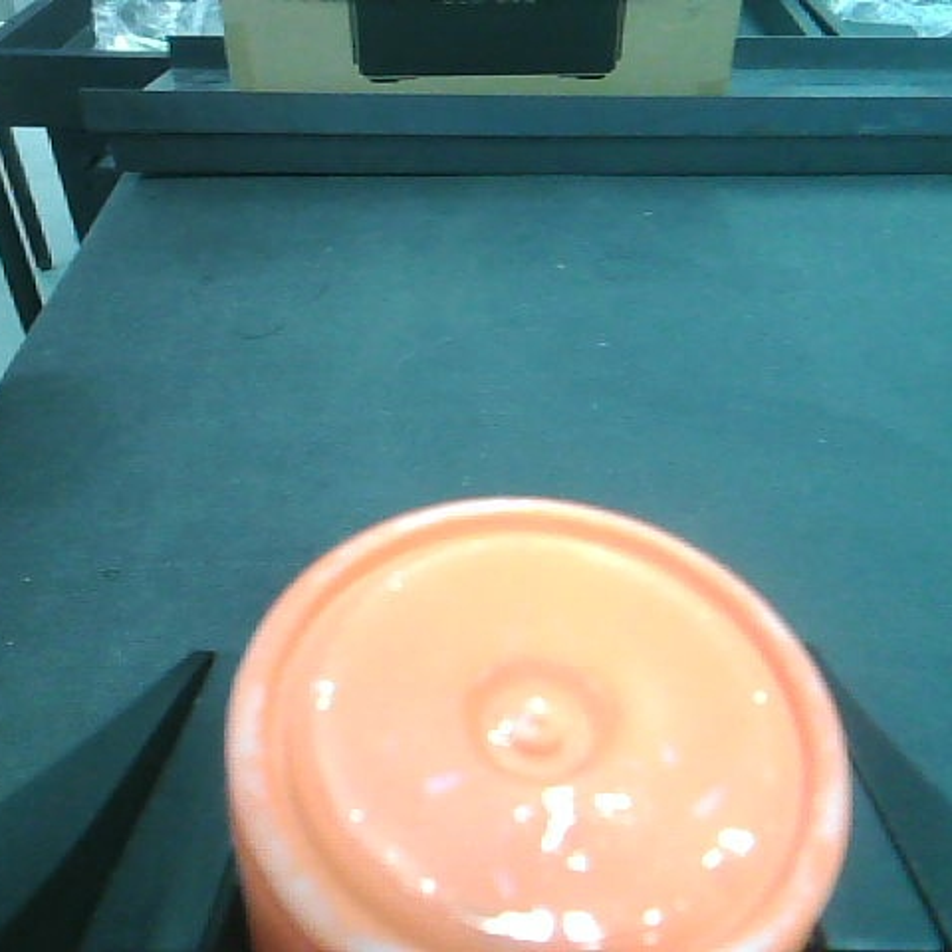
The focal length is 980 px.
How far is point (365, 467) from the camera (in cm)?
61.8
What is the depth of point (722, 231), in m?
0.872
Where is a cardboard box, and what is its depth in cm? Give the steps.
Position in the image: (538, 48)
Endpoints: (227, 47), (732, 47)
Size in the image = 732 - 227 = 505 px
Physical size ≈ 45.5 cm
Depth = focal length × physical size / size in the image = 980 × 45.5 / 505 = 88.3 cm
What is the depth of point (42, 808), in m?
0.089
